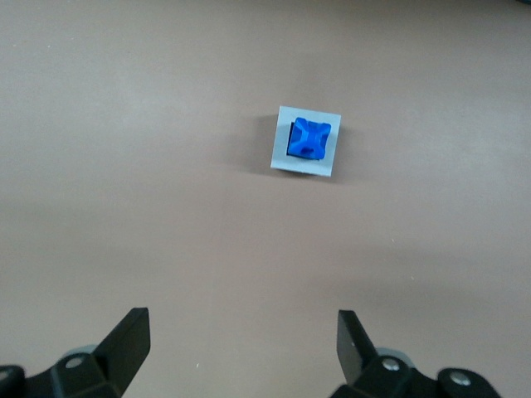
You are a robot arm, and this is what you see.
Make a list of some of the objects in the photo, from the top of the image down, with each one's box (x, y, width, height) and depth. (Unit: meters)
1. light blue square box: [270, 106, 71, 71], 0.478 m
2. blue plastic block: [287, 118, 44, 42], 0.458 m

